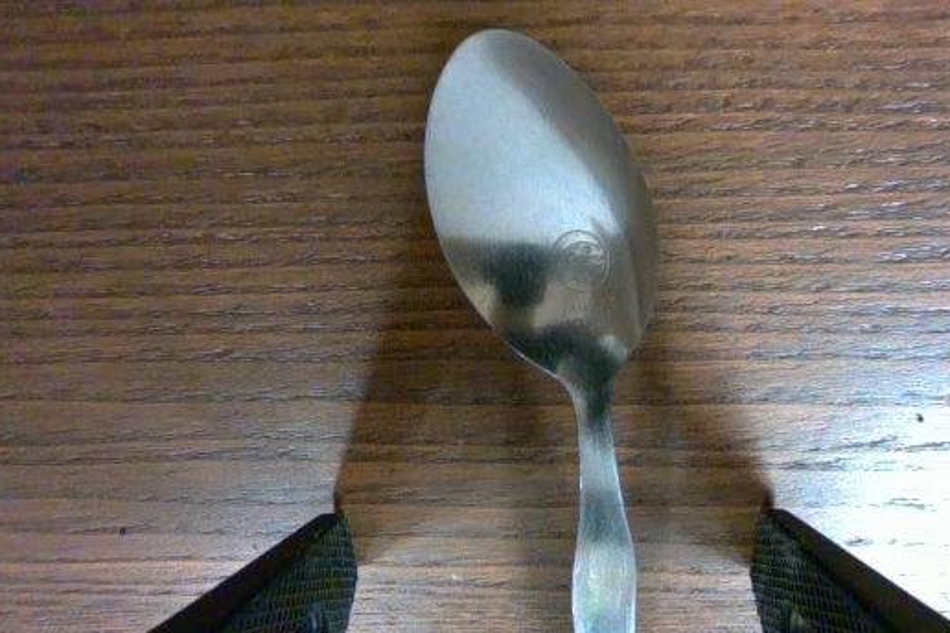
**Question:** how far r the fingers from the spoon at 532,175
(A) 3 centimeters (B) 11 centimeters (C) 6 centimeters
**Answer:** C

